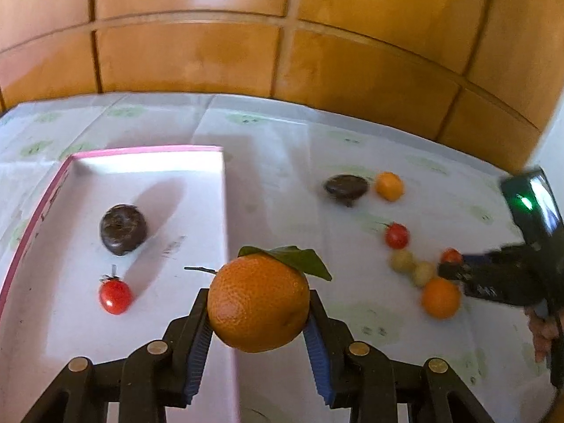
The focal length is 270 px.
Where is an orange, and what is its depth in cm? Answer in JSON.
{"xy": [257, 298], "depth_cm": 8.7}
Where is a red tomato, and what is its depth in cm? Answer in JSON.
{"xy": [397, 236], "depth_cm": 25.4}
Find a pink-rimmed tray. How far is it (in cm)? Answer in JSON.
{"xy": [49, 320], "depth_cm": 16.1}
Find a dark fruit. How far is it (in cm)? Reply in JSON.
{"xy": [122, 226], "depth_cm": 20.3}
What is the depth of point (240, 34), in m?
0.391
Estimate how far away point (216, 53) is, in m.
0.417
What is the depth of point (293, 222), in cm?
26.6
